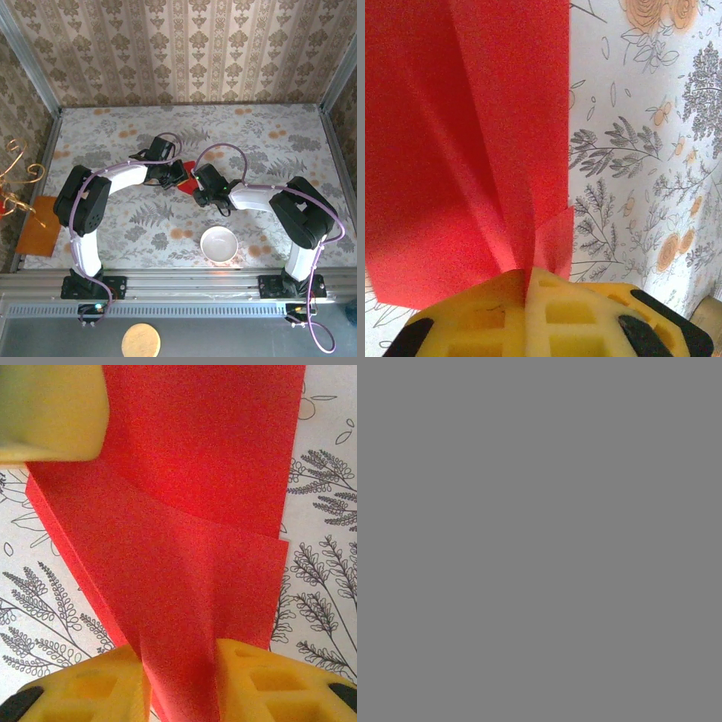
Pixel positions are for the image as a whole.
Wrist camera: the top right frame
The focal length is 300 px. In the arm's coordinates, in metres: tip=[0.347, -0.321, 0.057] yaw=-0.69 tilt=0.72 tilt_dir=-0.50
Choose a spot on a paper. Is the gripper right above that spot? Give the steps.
Paper: at (441, 129)
Where the gripper would land: (470, 241)
Error right in the image ~ -0.007 m
Error up in the image ~ 0.046 m
Image right, in the arm's axes = (cos(yaw), sin(yaw)) = (cos(-0.69), sin(-0.69)) = (0.771, -0.637)
Image up, in the arm's axes = (-sin(yaw), cos(yaw)) = (0.637, 0.771)
Move = error right * image right + error up * image up = -0.007 * (0.771, -0.637) + 0.046 * (0.637, 0.771) = (0.024, 0.040) m
Goal = tip + move = (0.347, -0.321) + (0.024, 0.040) = (0.371, -0.281) m
Length of the move = sqrt(0.024**2 + 0.040**2) = 0.047 m
Lined up (within 0.02 m)? 0.047 >= 0.02, so no
